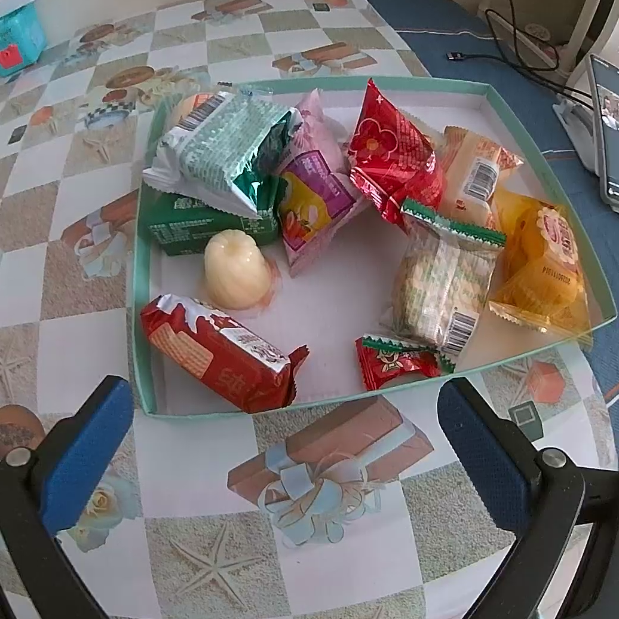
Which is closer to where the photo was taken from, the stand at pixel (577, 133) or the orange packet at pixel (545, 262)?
Between the orange packet at pixel (545, 262) and the stand at pixel (577, 133), the nearer to the camera turns out to be the orange packet.
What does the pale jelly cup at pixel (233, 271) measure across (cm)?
The pale jelly cup at pixel (233, 271) measures 3 cm across.
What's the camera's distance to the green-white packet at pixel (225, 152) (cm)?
The estimated depth of the green-white packet at pixel (225, 152) from the camera is 17 cm.
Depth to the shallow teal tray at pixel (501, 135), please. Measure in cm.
From the lens, the shallow teal tray at pixel (501, 135) is about 27 cm away.
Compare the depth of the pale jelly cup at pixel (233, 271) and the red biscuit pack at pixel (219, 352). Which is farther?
Looking at the pale jelly cup at pixel (233, 271) and the red biscuit pack at pixel (219, 352), the one further back is the pale jelly cup.
